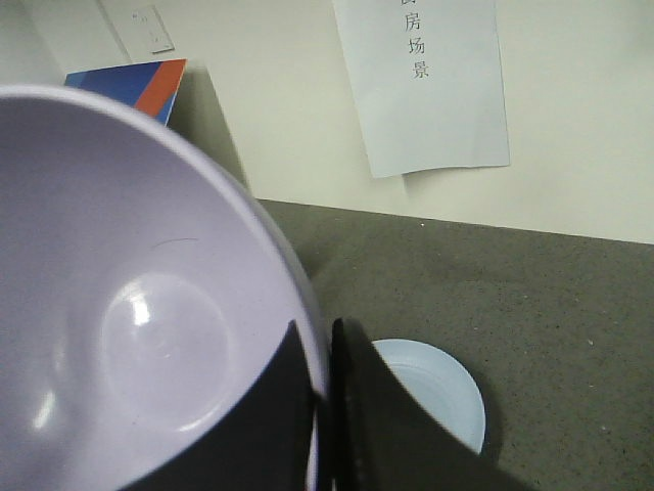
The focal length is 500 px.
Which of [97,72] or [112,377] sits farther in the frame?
[97,72]

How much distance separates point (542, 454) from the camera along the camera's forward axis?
1.606 ft

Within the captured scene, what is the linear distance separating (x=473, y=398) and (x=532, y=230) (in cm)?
33.7

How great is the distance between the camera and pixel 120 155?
13.9cm

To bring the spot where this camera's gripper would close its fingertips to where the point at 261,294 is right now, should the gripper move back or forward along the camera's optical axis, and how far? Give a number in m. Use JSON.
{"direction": "forward", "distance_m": 0.029}

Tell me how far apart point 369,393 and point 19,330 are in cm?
13.5

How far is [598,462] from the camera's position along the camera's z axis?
46.7cm

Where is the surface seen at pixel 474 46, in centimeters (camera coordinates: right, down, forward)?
(18.8, -23.5, 64.8)

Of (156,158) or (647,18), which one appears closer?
(156,158)

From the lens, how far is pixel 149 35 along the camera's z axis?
1039mm

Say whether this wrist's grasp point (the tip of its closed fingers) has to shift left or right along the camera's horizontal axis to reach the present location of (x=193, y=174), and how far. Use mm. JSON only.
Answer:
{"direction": "left", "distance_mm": 37}

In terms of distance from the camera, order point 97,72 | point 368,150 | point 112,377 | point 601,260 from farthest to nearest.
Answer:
point 97,72 → point 368,150 → point 601,260 → point 112,377

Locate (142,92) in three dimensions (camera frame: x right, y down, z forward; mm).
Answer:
(-380, -282, 1037)

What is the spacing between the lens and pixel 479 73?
66.3cm

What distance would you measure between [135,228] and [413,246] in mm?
705

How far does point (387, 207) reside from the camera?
0.930 meters

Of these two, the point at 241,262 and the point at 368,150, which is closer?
the point at 241,262

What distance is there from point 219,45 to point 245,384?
0.889 meters

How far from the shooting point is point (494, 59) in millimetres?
647

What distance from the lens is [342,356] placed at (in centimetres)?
9.6

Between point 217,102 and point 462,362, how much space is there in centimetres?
72.4

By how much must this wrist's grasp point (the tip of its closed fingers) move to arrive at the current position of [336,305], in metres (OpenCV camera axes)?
(0.014, 0.086, 0.651)

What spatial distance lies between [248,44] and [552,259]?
61.4cm

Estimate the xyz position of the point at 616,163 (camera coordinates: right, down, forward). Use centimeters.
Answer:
(36.3, -8.4, 63.7)

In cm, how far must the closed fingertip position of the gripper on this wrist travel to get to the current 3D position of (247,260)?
4.1

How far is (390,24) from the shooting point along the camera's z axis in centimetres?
67.0

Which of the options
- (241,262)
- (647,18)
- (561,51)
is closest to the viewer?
(241,262)
